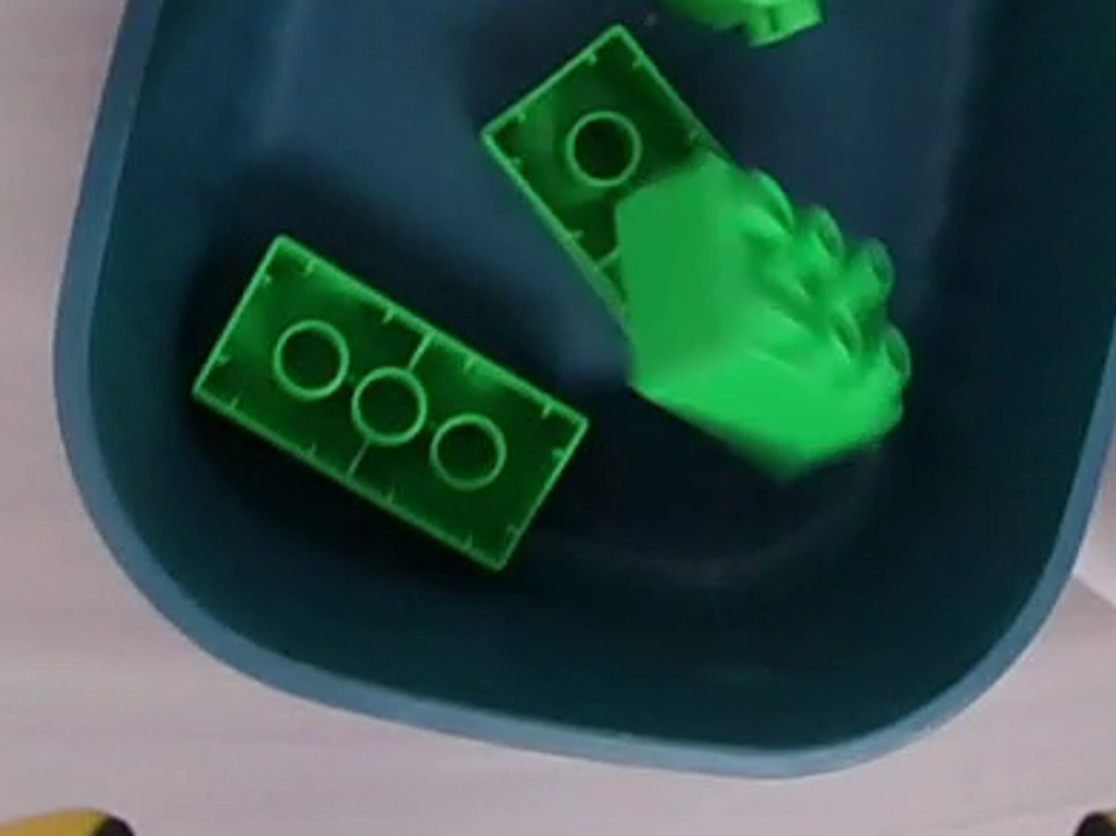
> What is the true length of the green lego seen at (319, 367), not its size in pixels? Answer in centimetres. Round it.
about 6 centimetres
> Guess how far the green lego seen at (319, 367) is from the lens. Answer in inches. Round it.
about 8 inches
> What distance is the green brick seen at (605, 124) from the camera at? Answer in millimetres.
about 214 millimetres
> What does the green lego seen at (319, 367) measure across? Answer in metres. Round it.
about 0.03 metres
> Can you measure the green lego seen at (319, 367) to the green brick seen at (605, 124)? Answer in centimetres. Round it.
about 7 centimetres
